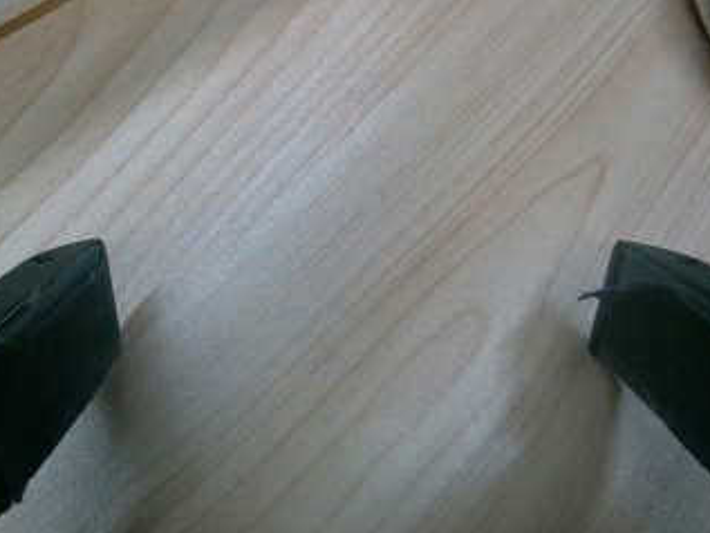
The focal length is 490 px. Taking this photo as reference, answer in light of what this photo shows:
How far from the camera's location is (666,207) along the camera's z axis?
11.3 centimetres

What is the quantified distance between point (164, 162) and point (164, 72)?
0.027 meters

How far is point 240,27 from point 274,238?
0.205 feet

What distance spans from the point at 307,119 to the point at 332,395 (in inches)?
2.54

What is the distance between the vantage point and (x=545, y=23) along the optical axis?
133 millimetres

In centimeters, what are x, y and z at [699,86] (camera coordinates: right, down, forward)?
(8.6, -4.5, 12.8)

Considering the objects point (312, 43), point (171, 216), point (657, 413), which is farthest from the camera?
point (312, 43)

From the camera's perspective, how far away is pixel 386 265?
0.103 m

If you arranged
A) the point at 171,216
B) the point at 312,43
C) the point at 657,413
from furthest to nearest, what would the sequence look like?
the point at 312,43 > the point at 171,216 > the point at 657,413

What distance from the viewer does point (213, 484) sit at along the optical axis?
0.084 metres

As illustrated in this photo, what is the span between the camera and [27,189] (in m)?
0.103

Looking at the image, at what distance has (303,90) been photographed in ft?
0.391

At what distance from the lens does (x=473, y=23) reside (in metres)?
0.132

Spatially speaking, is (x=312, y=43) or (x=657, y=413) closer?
(x=657, y=413)

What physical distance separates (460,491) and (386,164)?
0.069m

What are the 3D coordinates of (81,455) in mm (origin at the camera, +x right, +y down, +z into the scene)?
(-50, 34, 84)

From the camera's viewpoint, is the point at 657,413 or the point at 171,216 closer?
the point at 657,413

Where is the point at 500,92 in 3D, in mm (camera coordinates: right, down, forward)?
(36, -43, 123)

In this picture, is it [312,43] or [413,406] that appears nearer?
[413,406]

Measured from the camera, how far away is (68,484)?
0.082m

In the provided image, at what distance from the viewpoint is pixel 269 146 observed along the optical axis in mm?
112

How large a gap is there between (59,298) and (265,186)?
5.2 cm

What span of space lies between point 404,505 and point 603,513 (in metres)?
0.035
